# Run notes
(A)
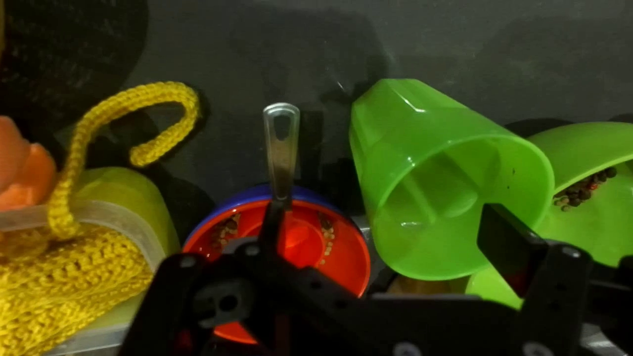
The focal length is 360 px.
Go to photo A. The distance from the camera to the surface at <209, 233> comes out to 274 mm.
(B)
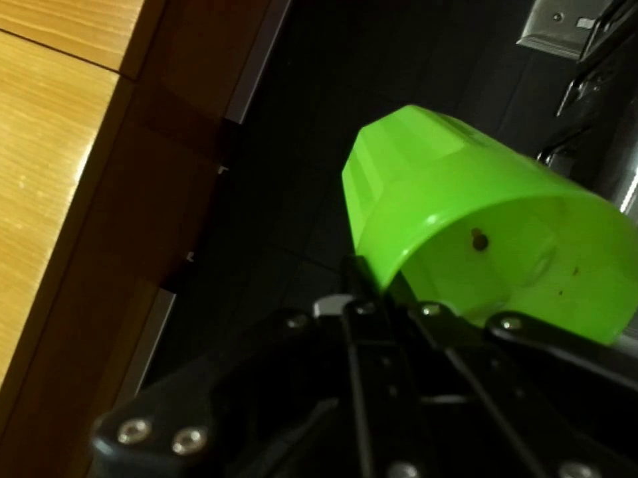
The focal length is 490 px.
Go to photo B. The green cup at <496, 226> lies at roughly 207 mm from the camera.
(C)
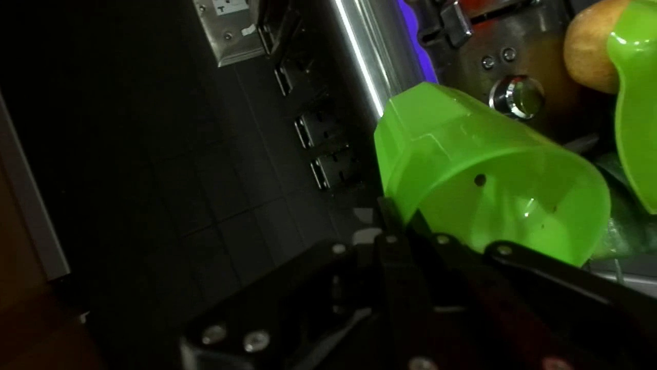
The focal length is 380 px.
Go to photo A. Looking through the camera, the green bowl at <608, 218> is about 309 mm away.
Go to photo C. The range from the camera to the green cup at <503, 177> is 204 mm.
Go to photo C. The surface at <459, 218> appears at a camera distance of 203 mm.
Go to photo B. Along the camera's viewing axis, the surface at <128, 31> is 268 mm out.
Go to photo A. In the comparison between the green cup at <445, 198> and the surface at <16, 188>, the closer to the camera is the surface at <16, 188>.
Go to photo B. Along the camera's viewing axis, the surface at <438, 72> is 528 mm out.
